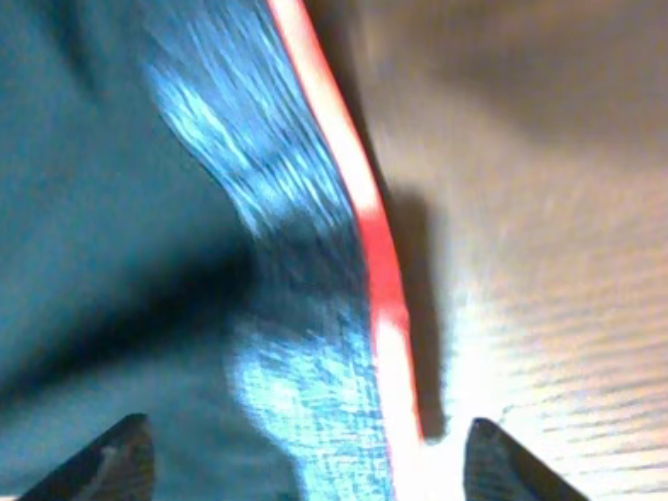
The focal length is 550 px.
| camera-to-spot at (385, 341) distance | 0.178 m |
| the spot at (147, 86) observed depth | 0.177 m |
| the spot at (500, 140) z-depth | 0.170 m |
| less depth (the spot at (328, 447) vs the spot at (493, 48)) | The spot at (493, 48) |
